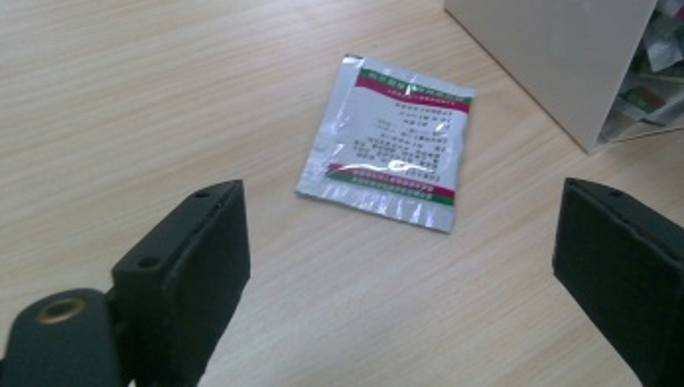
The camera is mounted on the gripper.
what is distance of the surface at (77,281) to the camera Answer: 17.1 centimeters
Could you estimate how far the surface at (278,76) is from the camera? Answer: 22.4 centimeters
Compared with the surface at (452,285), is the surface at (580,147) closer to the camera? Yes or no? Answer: No
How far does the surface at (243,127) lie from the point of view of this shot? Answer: 20.8 centimeters
